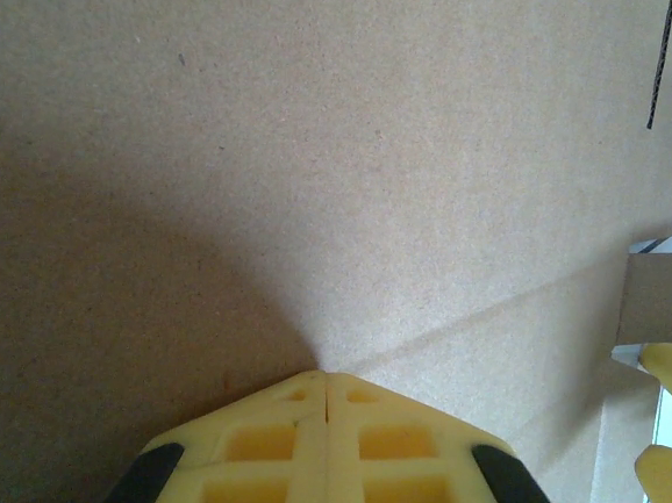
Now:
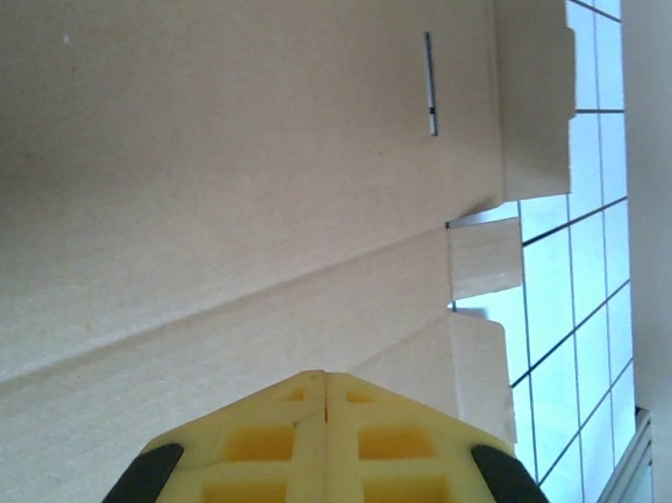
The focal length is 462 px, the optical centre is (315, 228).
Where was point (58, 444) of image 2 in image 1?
out of view
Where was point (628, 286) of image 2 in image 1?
out of view
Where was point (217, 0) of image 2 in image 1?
out of view
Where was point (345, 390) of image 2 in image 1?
on the gripper
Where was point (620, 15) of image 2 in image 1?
out of view
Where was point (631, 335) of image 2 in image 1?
out of view
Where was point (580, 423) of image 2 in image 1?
out of view
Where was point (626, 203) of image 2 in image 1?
out of view
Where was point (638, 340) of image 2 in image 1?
out of view
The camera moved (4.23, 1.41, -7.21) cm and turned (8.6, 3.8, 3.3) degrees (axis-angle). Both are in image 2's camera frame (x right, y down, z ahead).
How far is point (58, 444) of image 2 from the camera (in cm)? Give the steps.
Same point in image 1: out of view, so can't triangulate
Estimated depth ≈ 13.5 cm
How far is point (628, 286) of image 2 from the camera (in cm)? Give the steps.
Same point in image 1: out of view, so can't triangulate
Estimated depth ≈ 54.5 cm
